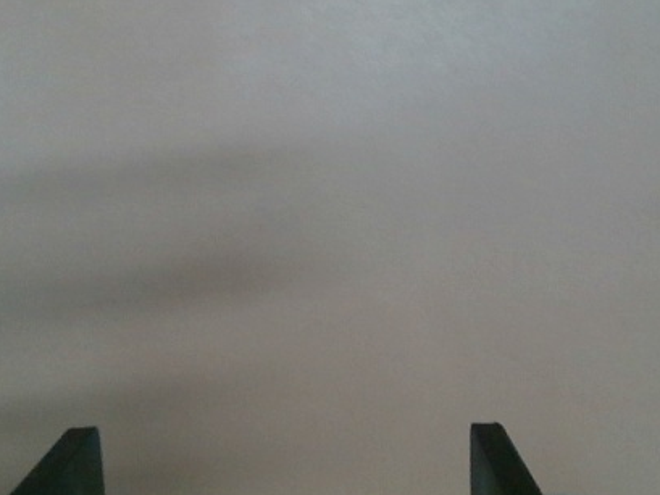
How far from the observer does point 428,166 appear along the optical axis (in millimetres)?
560

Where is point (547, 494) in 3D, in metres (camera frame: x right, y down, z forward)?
(0.224, 0.253, 0.656)

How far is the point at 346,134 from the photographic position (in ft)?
1.80

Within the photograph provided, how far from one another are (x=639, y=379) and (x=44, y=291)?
0.58 metres

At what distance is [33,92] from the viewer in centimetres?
53.0

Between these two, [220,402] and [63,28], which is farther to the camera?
[220,402]

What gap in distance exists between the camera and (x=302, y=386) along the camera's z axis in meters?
0.61

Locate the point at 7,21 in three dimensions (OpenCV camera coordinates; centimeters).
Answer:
(-27.3, -19.1, 51.3)

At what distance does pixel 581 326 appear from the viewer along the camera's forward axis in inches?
23.89

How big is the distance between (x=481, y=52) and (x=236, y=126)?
0.22 metres

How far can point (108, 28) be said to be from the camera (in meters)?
0.52

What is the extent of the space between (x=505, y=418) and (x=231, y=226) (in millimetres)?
331

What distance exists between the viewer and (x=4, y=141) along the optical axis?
0.54 m

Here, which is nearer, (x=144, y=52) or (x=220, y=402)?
(x=144, y=52)

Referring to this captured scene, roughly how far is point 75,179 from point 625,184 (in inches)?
19.66

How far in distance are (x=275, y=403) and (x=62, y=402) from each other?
0.21 metres

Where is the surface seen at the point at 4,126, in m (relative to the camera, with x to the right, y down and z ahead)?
(-0.285, -0.106, 0.537)

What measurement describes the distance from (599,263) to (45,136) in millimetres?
519

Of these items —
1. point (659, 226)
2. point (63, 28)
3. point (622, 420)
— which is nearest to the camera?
point (63, 28)

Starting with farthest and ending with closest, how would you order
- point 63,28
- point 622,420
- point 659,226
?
point 622,420 > point 659,226 > point 63,28

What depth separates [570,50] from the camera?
53.5cm

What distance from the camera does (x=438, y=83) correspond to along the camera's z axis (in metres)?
0.54

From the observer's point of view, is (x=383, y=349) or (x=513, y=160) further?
(x=383, y=349)
